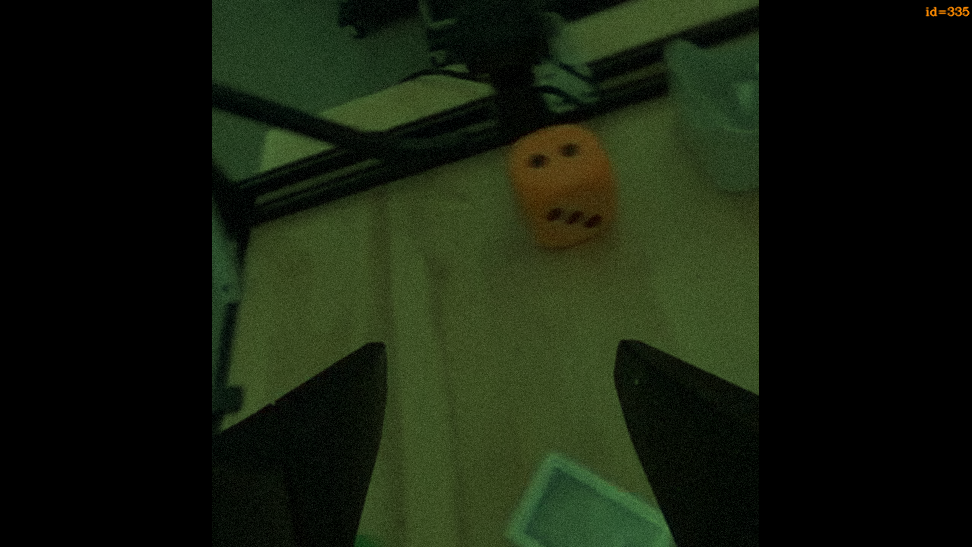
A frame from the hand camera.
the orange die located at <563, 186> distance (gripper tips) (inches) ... 13
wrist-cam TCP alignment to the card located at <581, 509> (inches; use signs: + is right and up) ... 3, -8
